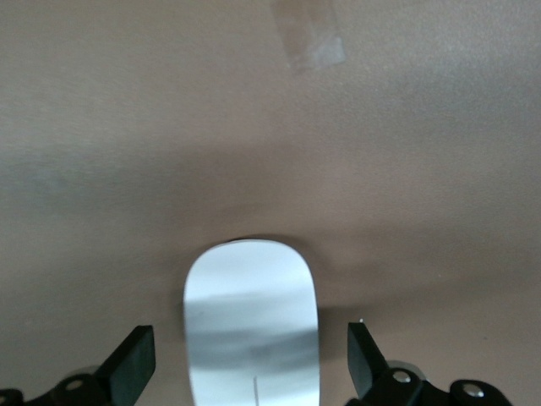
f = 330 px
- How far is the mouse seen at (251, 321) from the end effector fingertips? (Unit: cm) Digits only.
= 1.8
